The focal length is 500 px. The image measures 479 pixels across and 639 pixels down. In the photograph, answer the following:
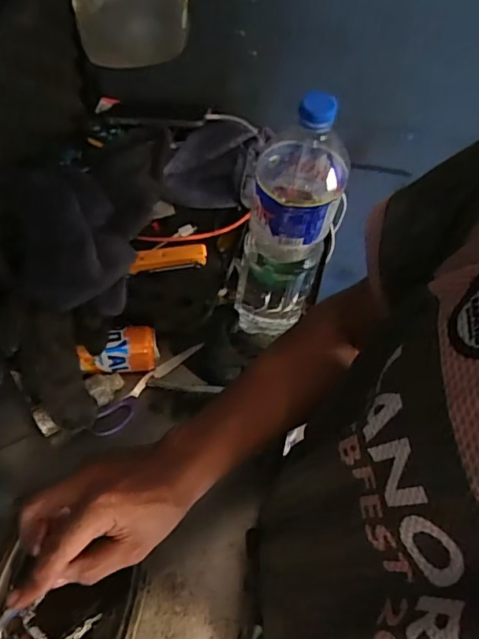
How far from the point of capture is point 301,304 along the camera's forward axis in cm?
67.5

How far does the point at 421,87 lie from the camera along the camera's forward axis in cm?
81.7

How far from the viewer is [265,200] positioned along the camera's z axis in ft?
1.70

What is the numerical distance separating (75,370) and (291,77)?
584mm

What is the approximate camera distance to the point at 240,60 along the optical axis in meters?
0.80

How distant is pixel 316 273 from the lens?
661 mm

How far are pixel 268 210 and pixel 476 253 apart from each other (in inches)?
10.54

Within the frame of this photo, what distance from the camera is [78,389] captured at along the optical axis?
577 millimetres

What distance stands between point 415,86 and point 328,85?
14.9 centimetres

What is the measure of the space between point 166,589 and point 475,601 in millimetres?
378

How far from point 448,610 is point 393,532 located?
0.166ft

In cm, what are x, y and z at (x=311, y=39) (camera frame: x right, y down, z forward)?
(9.7, -39.5, 82.1)

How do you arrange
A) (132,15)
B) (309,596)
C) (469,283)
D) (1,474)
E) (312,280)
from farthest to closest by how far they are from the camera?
1. (312,280)
2. (1,474)
3. (309,596)
4. (132,15)
5. (469,283)

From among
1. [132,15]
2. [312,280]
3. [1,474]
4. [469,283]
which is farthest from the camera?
[312,280]

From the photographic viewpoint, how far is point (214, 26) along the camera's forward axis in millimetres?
718

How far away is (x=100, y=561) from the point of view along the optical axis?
1.079 feet

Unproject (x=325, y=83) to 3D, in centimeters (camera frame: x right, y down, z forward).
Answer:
(13.1, -36.9, 90.3)

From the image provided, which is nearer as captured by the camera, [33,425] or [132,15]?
[132,15]

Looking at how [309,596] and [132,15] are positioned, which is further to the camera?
[309,596]

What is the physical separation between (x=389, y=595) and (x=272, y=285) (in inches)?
17.67

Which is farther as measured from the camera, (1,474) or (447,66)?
(447,66)

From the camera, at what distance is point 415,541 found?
0.875 feet

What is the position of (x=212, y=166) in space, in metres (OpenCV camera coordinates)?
(-0.041, -0.202, 0.727)
